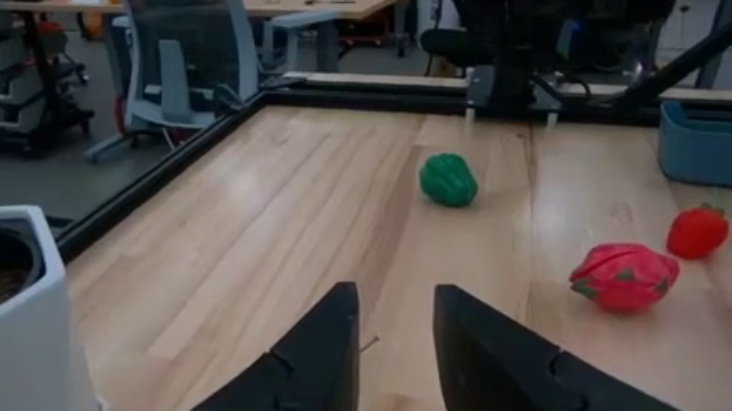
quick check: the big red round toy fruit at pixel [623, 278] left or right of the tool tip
Right, no doubt.

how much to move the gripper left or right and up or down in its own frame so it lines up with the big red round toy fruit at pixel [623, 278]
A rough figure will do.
It's 0.18 m right and 0.11 m down.

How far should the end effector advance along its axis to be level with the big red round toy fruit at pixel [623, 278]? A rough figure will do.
Estimated 0.23 m.

